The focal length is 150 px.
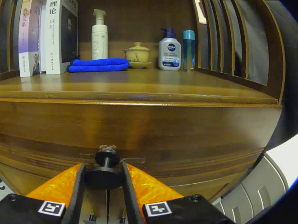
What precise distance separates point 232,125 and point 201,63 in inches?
14.14

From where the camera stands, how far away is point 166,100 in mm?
146

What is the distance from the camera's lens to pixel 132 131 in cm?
14.7

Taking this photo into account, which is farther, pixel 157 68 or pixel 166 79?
pixel 157 68

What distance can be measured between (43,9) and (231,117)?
433 millimetres

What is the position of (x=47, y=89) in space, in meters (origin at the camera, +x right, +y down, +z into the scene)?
(-0.109, -0.029, 0.131)

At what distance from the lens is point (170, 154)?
16.8cm

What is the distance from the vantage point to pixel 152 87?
0.547ft

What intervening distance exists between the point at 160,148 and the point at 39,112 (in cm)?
13.9

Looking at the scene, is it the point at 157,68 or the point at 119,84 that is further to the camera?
the point at 157,68

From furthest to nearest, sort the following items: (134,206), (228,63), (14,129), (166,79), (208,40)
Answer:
1. (208,40)
2. (228,63)
3. (166,79)
4. (14,129)
5. (134,206)

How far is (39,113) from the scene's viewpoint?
123 mm

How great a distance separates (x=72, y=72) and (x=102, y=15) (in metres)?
0.206

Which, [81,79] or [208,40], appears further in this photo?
[208,40]

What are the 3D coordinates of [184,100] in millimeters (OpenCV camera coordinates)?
(36, -13, 149)

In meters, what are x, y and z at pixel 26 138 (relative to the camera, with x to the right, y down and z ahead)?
(-0.145, 0.039, 0.132)

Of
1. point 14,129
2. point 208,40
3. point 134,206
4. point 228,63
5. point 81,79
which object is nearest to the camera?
point 134,206

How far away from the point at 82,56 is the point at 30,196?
0.455 meters

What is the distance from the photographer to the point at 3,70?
0.637ft

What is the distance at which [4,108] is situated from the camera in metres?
0.112

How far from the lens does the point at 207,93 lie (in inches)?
6.47

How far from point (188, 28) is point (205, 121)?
44.7cm

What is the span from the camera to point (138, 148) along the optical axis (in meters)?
0.157
